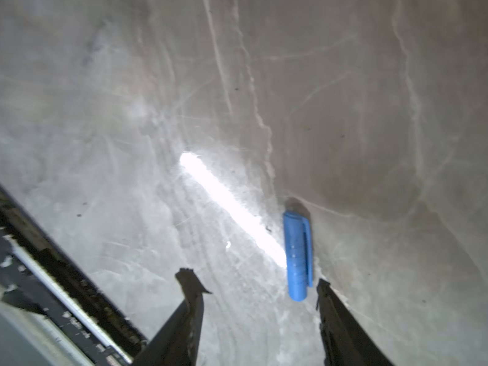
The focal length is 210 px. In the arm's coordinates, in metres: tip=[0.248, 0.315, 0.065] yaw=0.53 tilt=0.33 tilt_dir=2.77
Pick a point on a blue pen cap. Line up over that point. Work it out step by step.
Blue pen cap: pixel (297, 255)
Where the gripper would land: (273, 238)
Offset right in the picture: about 0.018 m
Offset up in the picture: about -0.005 m
Picture right, in the arm's axes = (cos(yaw), sin(yaw)) = (cos(0.53), sin(0.53)) = (0.863, 0.506)
Picture up, in the arm's axes = (-sin(yaw), cos(yaw)) = (-0.506, 0.863)
Move = offset right * picture right + offset up * picture up = 0.018 * (0.863, 0.506) + (-0.005) * (-0.506, 0.863) = (0.018, 0.005) m
New position = tip + move = (0.248, 0.315) + (0.018, 0.005) = (0.266, 0.320) m
Distance to move = sqrt(0.018^2 + 0.005^2) = 0.019 m
Already lined up (within 0.02 m)? 0.019 < 0.02, so yes
